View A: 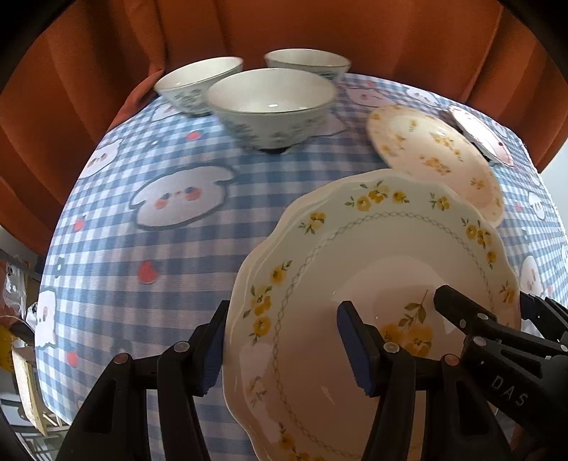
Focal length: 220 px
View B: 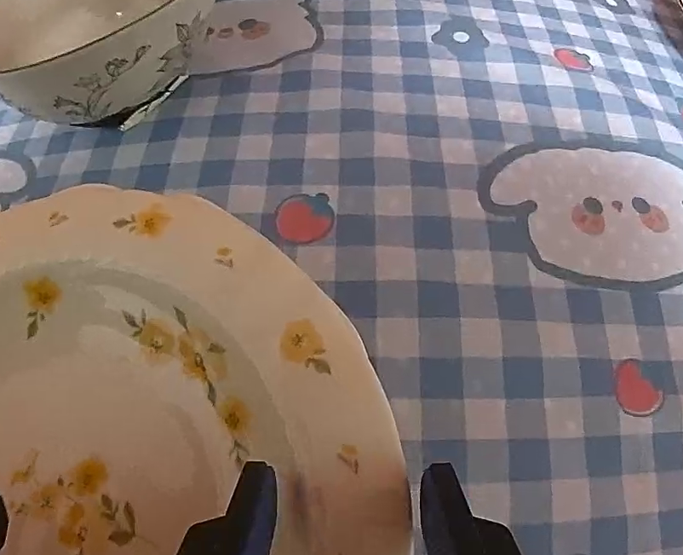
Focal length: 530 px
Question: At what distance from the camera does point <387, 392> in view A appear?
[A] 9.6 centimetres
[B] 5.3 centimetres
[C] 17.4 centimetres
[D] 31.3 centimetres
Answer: [B]

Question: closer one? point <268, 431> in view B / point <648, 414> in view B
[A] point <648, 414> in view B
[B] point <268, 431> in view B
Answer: [B]

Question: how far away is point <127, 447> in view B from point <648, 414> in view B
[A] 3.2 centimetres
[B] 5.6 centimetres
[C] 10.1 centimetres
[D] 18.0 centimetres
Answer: [D]

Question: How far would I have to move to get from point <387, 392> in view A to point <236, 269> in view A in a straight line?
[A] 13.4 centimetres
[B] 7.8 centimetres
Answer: [A]

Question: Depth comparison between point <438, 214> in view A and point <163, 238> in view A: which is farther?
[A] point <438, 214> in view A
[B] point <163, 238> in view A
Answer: [B]

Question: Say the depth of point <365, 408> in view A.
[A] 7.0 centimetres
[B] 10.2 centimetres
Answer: [B]

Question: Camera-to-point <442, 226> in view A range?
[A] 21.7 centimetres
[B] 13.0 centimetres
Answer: [B]

